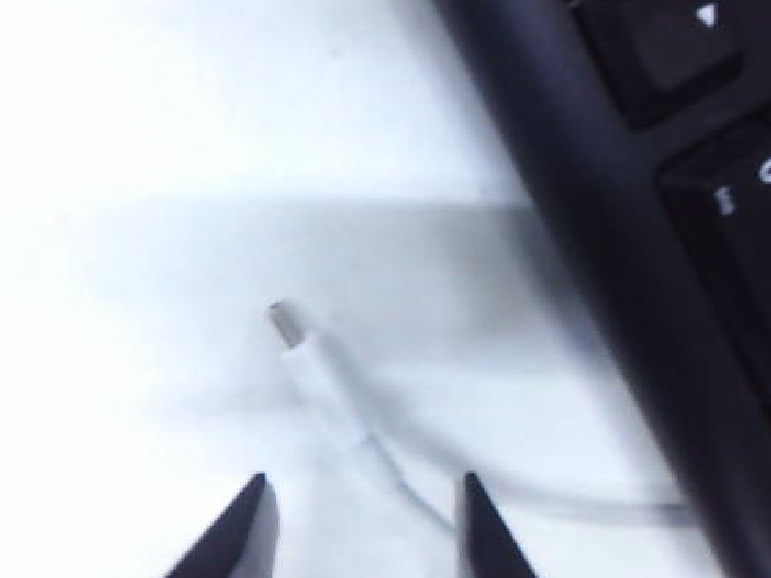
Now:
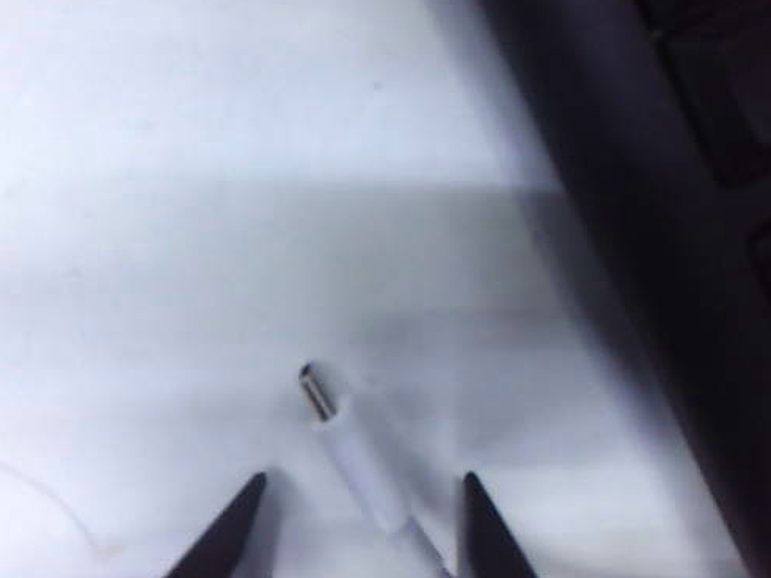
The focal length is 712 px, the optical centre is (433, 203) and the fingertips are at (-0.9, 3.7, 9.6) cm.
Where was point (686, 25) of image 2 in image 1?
out of view
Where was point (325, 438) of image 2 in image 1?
[291, 362]
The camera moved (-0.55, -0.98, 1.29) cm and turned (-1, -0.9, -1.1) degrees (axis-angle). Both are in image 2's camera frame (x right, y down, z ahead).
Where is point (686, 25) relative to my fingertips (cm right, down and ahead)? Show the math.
Match in image 1: out of view, so can't triangulate
Depth by eye: about 8.3 cm
Right of the camera = (x - centre x) * depth / focal length = (686 - 433) * 8.3 / 712 = 2.9 cm
Down from the camera = (y - centre y) * depth / focal length = (25 - 203) * 8.3 / 712 = -2.1 cm
From the fingertips = (right, down, depth) - fingertips = (2.9, -2.1, 8.3) - (-0.9, 3.7, 9.6) = (3.8, -5.8, -1.3) cm
Between the fingers? no
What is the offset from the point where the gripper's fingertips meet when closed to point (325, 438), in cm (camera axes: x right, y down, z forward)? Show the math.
Match in image 1: (291, 362)
Lens distortion: small
Without the rotation = (291, 362) rotated by (1, 0.9, 1.1) degrees = (300, 346)
Disparity in y = 346 - 438 = -92 px
Pixels from centre = 346 - 203 = 143 px
Depth = (focal length * move down - pixels from centre * move ahead) / disparity = (712 * (-0.98) - 143 * 1.29) / (-92) = (-697.76 - 184.47) / (-92) = -882.23 / (-92) = 9.6 cm
Right of the camera = (x - centre x) * depth / focal length = (325 - 433) * 9.6 / 712 = -1.5 cm
Down from the camera = (y - centre y) * depth / focal length = (438 - 203) * 9.6 / 712 = 3.2 cm
From the fingertips = (right, down, depth) - fingertips = (-1.5, 3.2, 9.6) - (-0.9, 3.7, 9.6) = (-0.6, -0.5, 0.0) cm
Between the fingers? yes
